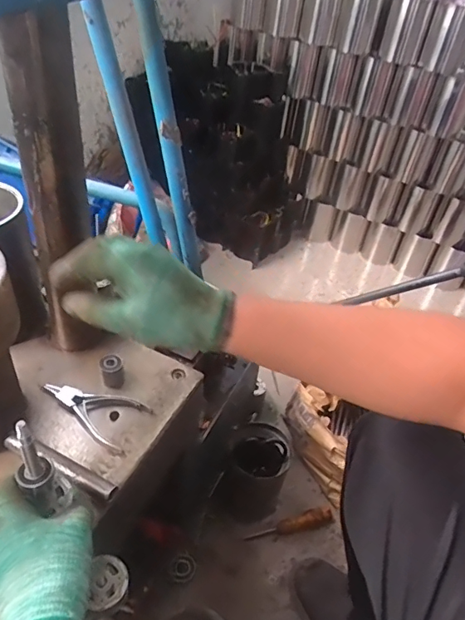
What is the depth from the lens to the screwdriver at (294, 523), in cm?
93.9
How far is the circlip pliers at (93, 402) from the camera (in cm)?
57.3
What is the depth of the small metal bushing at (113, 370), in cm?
61.2
